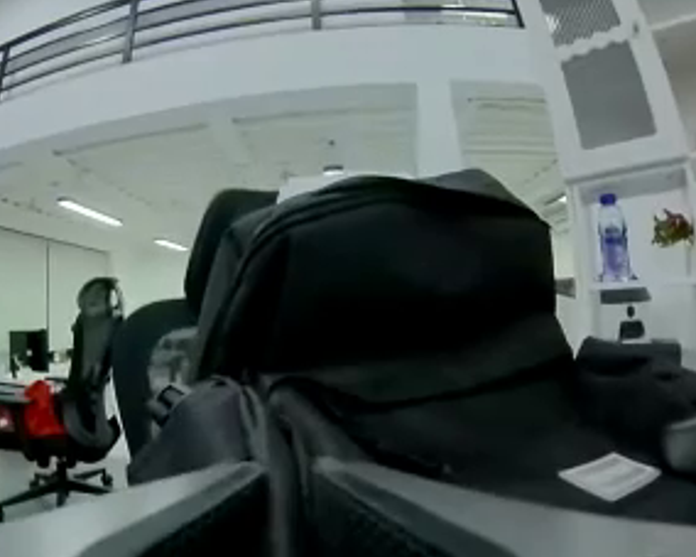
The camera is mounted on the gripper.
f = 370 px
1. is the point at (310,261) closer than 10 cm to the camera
No
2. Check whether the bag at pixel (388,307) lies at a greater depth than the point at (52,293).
No
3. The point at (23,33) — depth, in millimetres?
Approx. 2279 mm
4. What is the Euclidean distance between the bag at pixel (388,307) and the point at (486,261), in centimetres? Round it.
Approx. 7 cm
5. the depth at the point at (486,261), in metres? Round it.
Approx. 0.21 m
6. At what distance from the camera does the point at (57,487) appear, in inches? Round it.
Approx. 49 in
